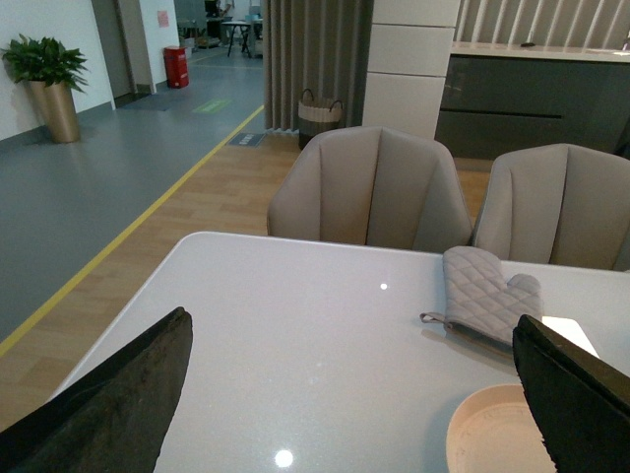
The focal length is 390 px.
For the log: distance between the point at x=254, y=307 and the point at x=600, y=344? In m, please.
Roughly 0.516 m.

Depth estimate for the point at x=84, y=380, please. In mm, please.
It's 71 mm away.

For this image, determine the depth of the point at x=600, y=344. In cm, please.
It's roughly 56.2 cm from the lens.

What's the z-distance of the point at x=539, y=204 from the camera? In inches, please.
Approximately 33.1 in.

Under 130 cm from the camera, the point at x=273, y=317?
yes

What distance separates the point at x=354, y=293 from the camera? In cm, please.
Estimated at 66.5 cm.

